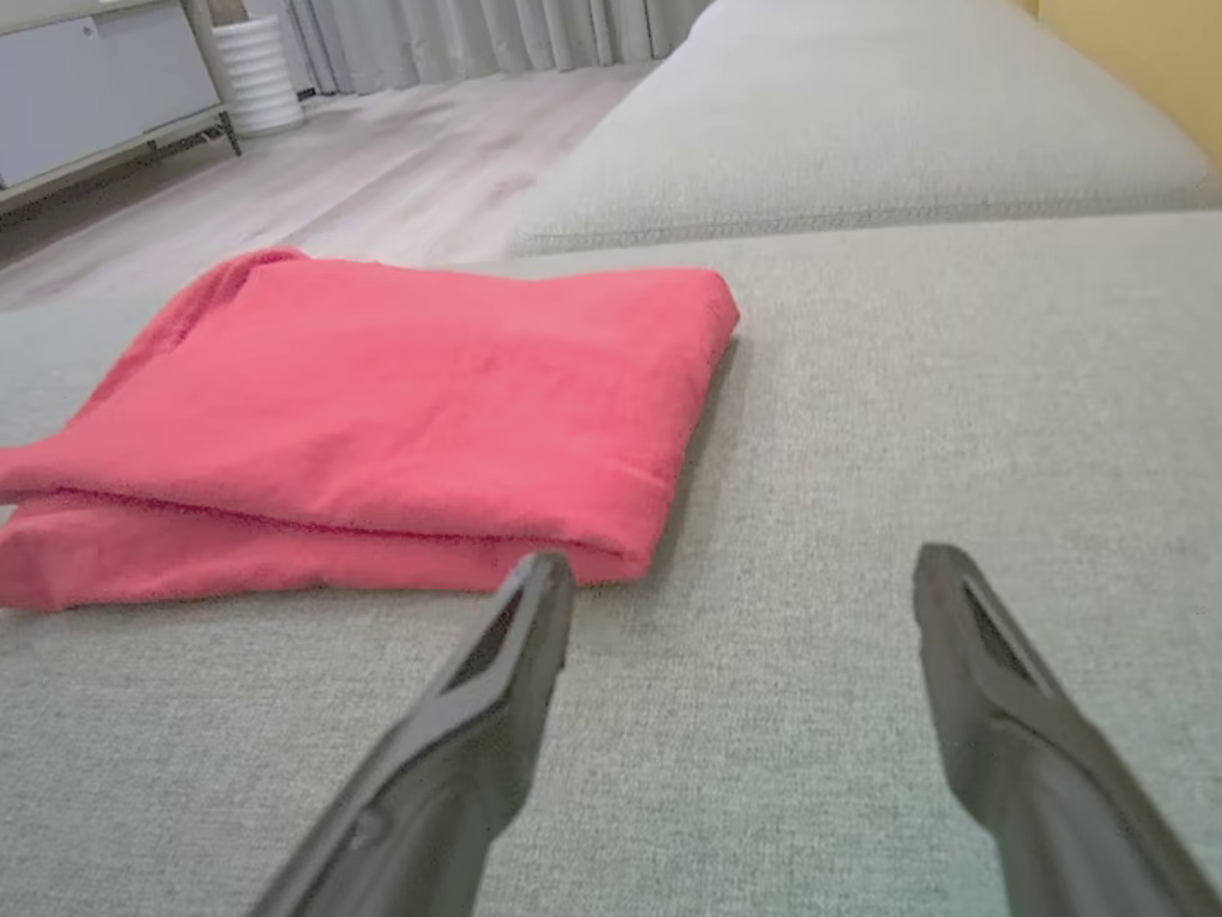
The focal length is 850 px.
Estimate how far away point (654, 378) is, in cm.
24.1
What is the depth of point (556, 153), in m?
2.287
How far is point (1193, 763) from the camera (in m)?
0.168
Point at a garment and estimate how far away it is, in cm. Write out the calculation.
Pixel: (369, 412)
Endpoints: (55, 434), (705, 405)
Apparent span = sqrt((705 - 55)^2 + (434 - 405)^2) = 651 px
Real span: about 19.3 cm
Depth = focal length * real span / apparent span = 850 * 19.3 / 651 = 25.2 cm
